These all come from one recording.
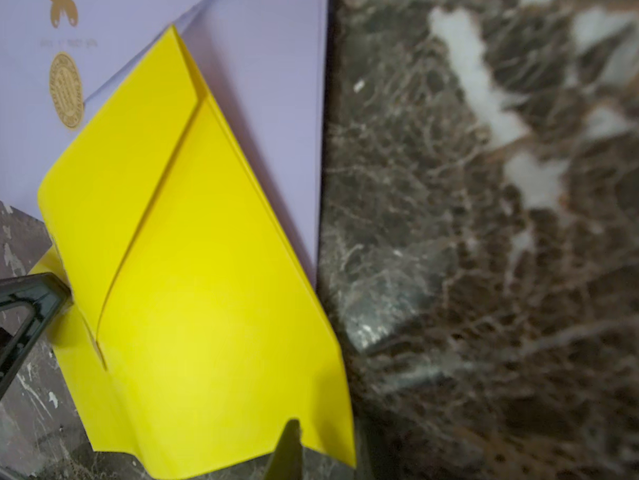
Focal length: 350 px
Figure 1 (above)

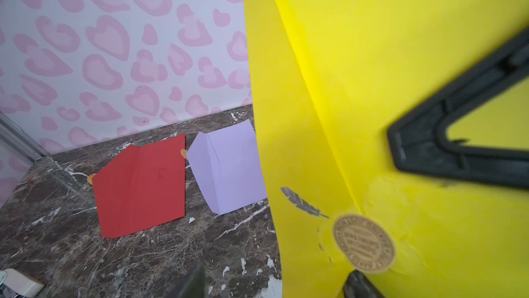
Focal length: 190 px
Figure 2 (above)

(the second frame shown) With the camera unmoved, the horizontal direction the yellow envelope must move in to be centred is left.
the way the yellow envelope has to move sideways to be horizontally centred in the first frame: right.
